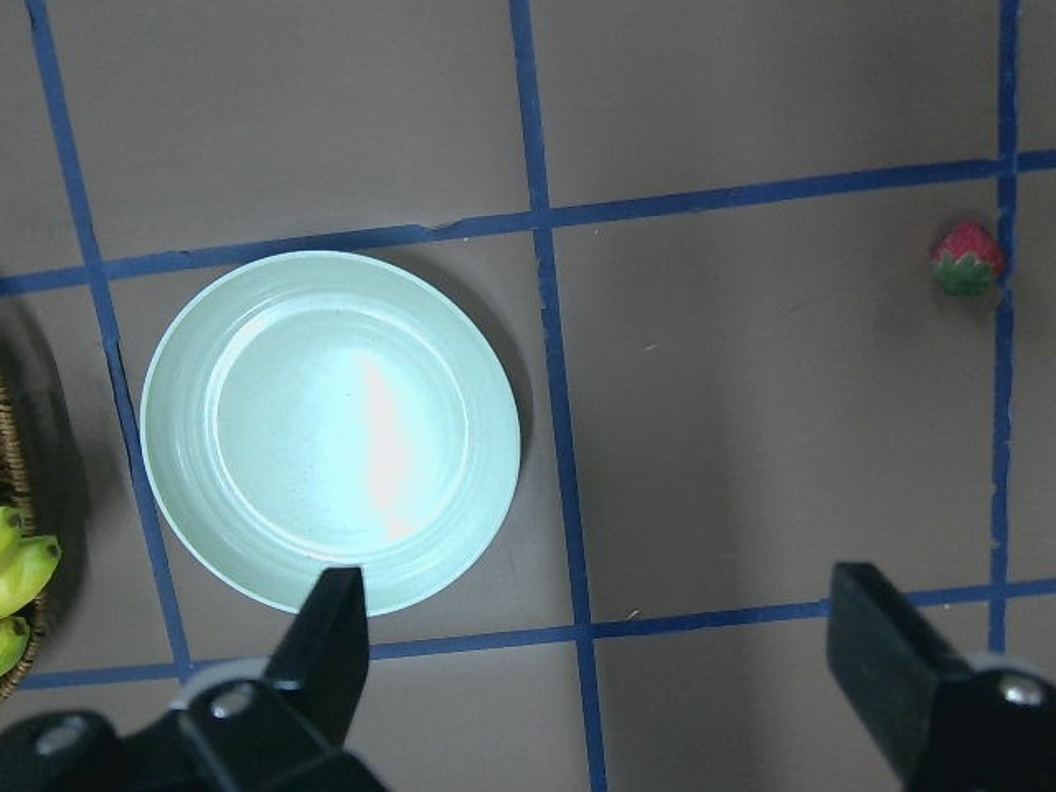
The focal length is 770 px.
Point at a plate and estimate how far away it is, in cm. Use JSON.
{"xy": [327, 413], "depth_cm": 42.0}
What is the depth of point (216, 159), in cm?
39.8
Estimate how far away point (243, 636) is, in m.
0.455
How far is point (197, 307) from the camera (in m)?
0.392
